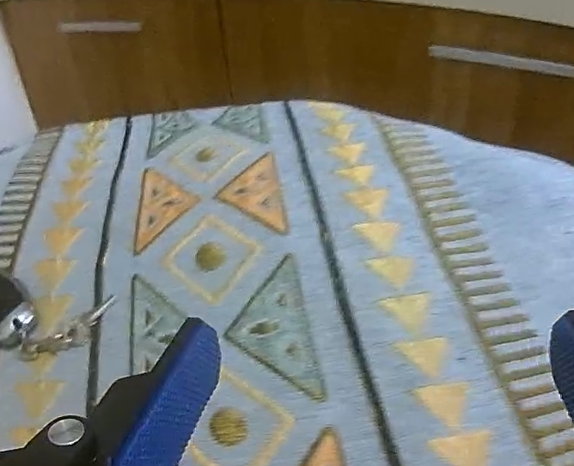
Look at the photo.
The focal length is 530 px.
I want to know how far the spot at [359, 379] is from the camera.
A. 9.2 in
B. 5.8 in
A
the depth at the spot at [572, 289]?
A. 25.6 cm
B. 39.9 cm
A
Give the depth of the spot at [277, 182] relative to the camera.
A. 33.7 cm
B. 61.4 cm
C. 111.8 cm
A
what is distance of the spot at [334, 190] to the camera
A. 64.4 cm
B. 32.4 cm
B
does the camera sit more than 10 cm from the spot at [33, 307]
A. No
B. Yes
B
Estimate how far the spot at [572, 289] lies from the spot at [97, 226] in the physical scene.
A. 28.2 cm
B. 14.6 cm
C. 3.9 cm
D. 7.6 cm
A
